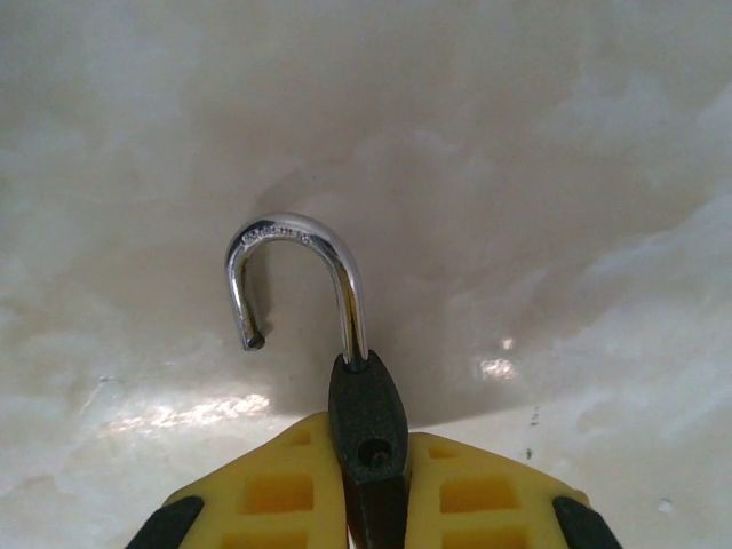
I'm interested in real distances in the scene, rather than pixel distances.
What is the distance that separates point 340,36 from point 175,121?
33 millimetres

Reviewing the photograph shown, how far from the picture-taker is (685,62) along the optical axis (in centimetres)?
8.0

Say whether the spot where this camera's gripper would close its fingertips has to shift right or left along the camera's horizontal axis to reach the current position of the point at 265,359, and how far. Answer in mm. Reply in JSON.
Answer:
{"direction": "left", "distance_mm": 22}

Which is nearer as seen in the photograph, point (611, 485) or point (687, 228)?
point (687, 228)

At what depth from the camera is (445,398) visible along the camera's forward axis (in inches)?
3.98

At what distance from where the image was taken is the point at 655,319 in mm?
97

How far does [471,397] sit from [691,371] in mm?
51

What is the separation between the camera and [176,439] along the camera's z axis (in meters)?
0.102

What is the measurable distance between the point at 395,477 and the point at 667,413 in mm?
73

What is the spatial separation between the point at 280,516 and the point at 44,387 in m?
0.069

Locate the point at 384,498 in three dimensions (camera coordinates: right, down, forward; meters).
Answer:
(0.003, 0.036, 0.074)

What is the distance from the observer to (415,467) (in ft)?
0.245

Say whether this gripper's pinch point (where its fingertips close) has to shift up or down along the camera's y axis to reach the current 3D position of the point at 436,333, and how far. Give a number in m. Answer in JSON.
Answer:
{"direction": "up", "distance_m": 0.024}

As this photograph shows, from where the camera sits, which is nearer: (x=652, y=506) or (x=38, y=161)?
(x=38, y=161)

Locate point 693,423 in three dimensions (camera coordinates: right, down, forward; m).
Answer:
(0.078, 0.034, 0.106)

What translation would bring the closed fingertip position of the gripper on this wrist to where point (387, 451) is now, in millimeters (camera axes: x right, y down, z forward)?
(3, -5, -15)

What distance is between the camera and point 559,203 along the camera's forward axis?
8.8 centimetres

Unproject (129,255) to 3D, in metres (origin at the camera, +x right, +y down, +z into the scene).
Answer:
(-0.046, -0.005, 0.088)

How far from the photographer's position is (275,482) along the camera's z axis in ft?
0.233

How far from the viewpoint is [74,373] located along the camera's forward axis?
9.6cm

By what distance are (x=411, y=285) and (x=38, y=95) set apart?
0.076m

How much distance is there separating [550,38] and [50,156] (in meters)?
0.092

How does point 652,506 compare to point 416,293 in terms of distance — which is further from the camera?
point 652,506

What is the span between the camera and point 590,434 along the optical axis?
10.6cm

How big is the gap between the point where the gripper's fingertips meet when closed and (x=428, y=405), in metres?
0.017
